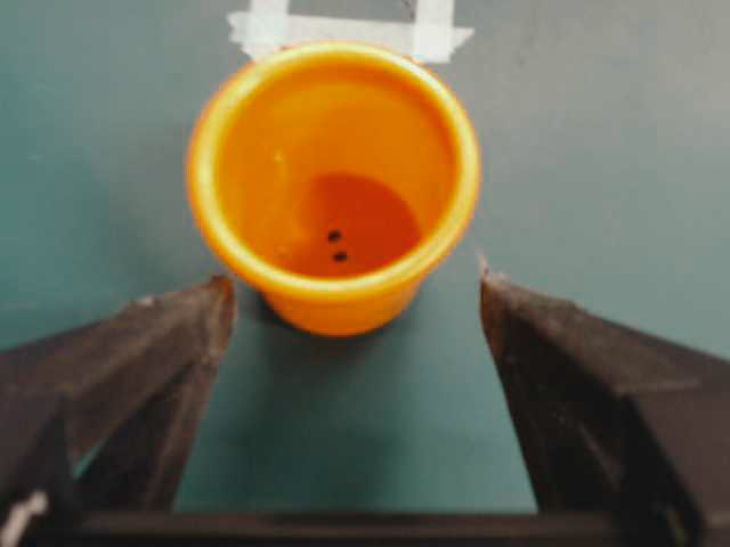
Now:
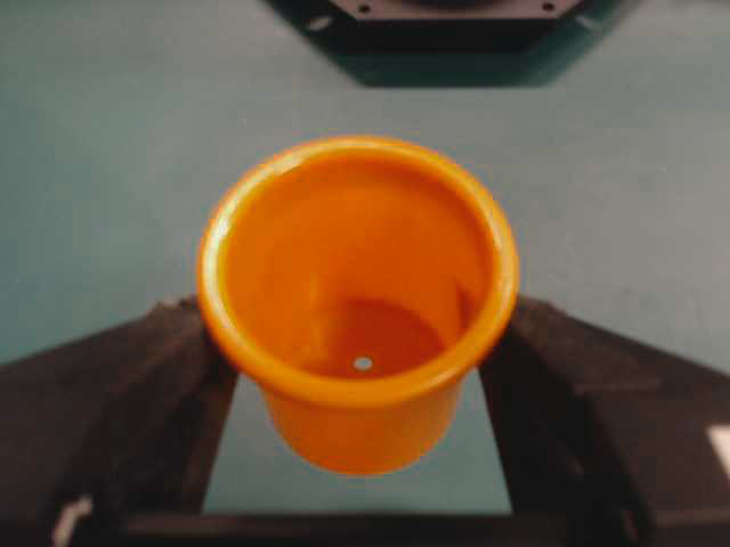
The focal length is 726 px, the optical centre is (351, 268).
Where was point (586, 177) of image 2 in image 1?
out of view
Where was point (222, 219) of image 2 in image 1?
moved
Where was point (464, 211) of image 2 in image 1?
moved
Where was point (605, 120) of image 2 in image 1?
out of view
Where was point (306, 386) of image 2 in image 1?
moved
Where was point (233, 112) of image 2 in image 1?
out of view
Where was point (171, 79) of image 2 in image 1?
out of view
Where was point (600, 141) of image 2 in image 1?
out of view
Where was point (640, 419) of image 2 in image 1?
on the gripper
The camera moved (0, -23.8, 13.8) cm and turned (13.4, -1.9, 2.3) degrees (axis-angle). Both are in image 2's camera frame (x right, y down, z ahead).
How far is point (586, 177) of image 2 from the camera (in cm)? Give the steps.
In image 1: out of view, so can't triangulate
Depth: about 23.3 cm
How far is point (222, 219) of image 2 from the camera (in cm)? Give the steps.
In image 1: it moved, so can't triangulate
Depth: about 12.0 cm
